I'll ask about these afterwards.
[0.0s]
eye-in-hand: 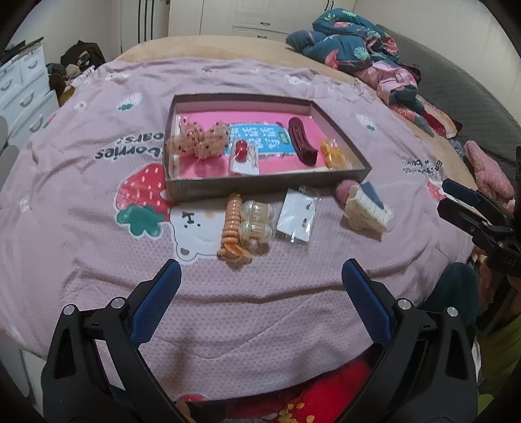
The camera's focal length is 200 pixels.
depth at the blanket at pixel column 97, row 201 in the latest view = 192 mm
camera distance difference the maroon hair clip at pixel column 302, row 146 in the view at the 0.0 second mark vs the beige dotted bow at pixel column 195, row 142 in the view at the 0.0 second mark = 62 mm
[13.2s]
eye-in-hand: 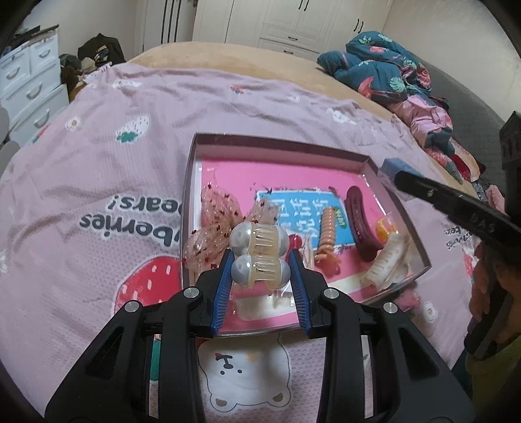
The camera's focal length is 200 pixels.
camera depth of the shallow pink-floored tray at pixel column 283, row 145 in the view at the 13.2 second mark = 280 mm
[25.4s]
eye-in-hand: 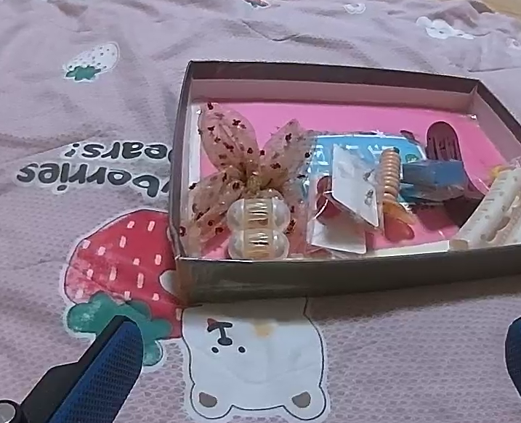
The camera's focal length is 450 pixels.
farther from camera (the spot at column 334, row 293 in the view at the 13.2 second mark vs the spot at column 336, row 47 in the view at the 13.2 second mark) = The spot at column 336, row 47 in the view at the 13.2 second mark
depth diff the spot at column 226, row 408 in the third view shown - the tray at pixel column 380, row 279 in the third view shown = -48 mm
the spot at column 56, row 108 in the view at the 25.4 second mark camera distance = 367 mm
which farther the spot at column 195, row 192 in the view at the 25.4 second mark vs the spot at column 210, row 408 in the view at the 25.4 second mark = The spot at column 195, row 192 in the view at the 25.4 second mark
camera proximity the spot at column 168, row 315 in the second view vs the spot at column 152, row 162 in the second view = The spot at column 168, row 315 in the second view
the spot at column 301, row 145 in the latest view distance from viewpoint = 304 mm
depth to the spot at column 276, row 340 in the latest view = 239 mm
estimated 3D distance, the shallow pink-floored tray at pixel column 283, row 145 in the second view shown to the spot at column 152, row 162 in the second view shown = 183 mm
